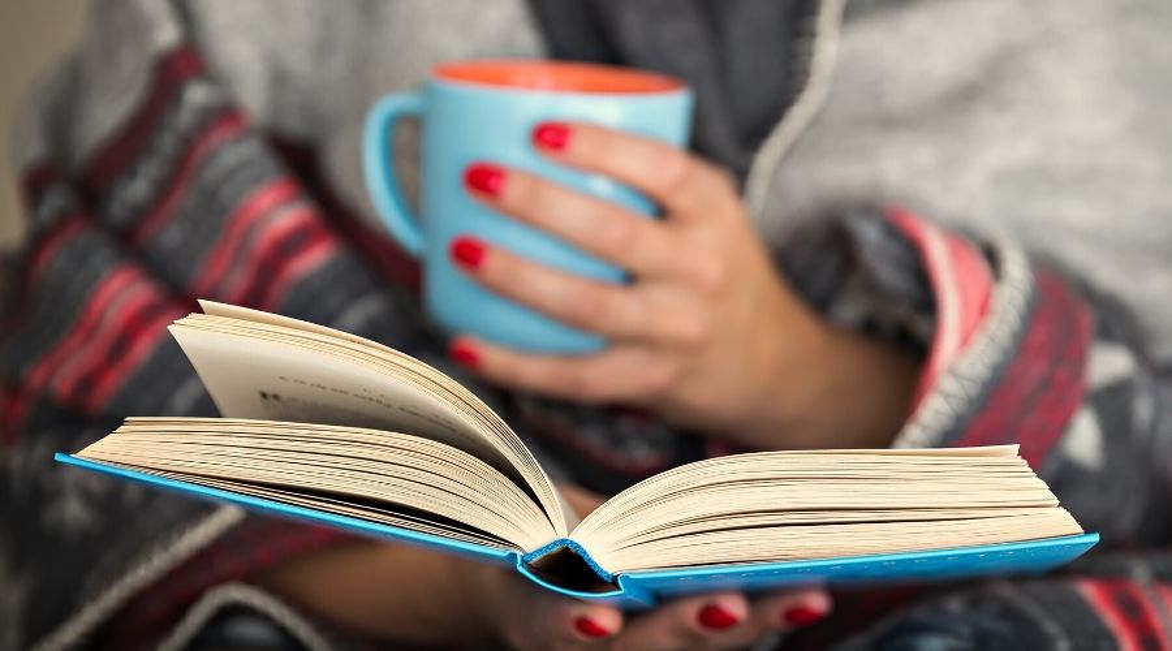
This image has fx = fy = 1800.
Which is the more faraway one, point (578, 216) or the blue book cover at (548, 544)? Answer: point (578, 216)
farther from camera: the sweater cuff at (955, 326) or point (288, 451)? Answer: the sweater cuff at (955, 326)
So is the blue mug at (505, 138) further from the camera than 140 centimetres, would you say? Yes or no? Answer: no
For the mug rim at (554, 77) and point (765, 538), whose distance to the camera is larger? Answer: the mug rim at (554, 77)
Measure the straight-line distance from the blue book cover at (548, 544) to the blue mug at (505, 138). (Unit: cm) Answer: approximately 17.9 centimetres
